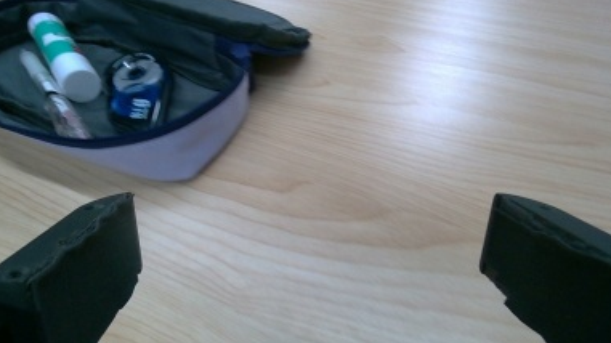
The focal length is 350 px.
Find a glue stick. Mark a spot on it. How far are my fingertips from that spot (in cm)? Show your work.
Where the fingertips would meet: pixel (308, 206), depth ≈ 11.2 cm
Glue stick: pixel (76, 76), depth ≈ 23.5 cm
Forward = object depth - fingertip depth = 23.5 - 11.2 = 12.3 cm
Right of the fingertips ≈ -14.8 cm
Down from the fingertips ≈ -8.1 cm
Straight-line distance = √(forward² + right² + down²) = √(12.3² + (-14.8)² + (-8.1)²) = 20.9 cm
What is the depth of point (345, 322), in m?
0.165
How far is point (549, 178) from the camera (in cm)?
21.0
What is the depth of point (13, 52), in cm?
27.6
